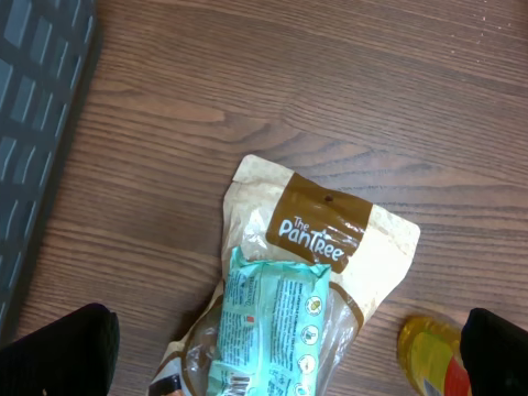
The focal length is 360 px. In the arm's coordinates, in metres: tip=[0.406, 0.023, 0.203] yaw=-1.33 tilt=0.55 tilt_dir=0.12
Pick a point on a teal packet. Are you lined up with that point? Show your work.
Teal packet: pixel (268, 339)
Going straight down, the gripper lands at: (265, 266)
Gap right in the picture ≈ 0.002 m
Gap up in the picture ≈ -0.049 m
Picture right, in the arm's axes = (cos(yaw), sin(yaw)) = (cos(-1.33), sin(-1.33)) = (0.238, -0.971)
Picture up, in the arm's axes = (-sin(yaw), cos(yaw)) = (0.971, 0.238)
Move = gap right * picture right + gap up * picture up = 0.002 * (0.238, -0.971) + (-0.049) * (0.971, 0.238) = (-0.047, -0.014) m
Goal = tip + move = (0.406, 0.023) + (-0.047, -0.014) = (0.359, 0.009) m
Distance to move = sqrt((-0.047)^2 + (-0.014)^2) = 0.049 m
Lined up (within 0.02 m)? 0.049 >= 0.02, so no
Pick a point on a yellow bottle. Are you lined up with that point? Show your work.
Yellow bottle: pixel (430, 339)
Going straight down, the gripper lands at: (265, 266)
Gap right in the picture ≈ 0.125 m
Gap up in the picture ≈ -0.056 m
Picture right, in the arm's axes = (cos(yaw), sin(yaw)) = (cos(-1.33), sin(-1.33)) = (0.238, -0.971)
Picture up, in the arm's axes = (-sin(yaw), cos(yaw)) = (0.971, 0.238)
Move = gap right * picture right + gap up * picture up = 0.125 * (0.238, -0.971) + (-0.056) * (0.971, 0.238) = (-0.025, -0.135) m
Goal = tip + move = (0.406, 0.023) + (-0.025, -0.135) = (0.381, -0.112) m
Distance to move = sqrt((-0.025)^2 + (-0.135)^2) = 0.137 m
Lined up (within 0.02 m)? 0.137 >= 0.02, so no
